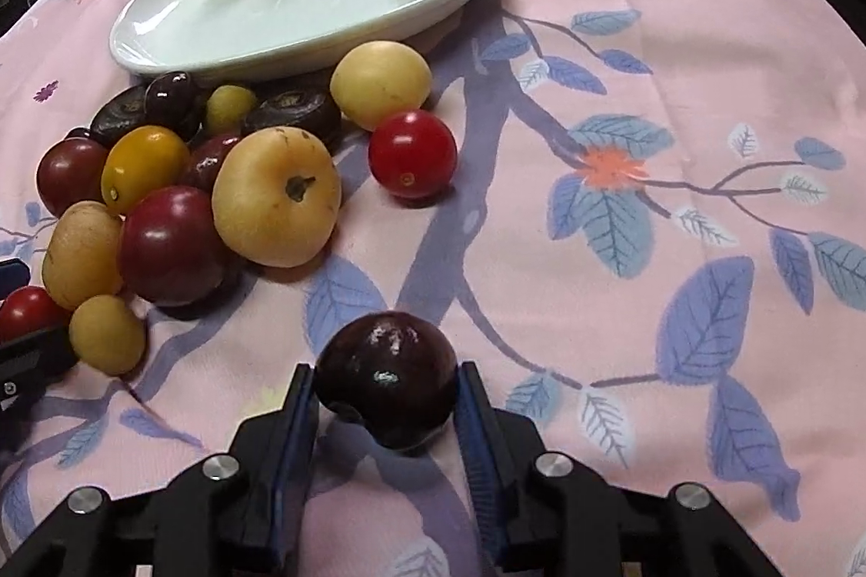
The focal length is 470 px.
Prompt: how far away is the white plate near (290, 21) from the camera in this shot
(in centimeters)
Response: about 24.8 cm

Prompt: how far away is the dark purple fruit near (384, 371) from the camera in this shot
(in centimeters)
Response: about 10.3 cm

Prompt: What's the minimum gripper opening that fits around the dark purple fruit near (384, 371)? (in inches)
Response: about 1.3 in

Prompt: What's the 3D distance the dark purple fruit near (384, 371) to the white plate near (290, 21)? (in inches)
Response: about 8.9 in

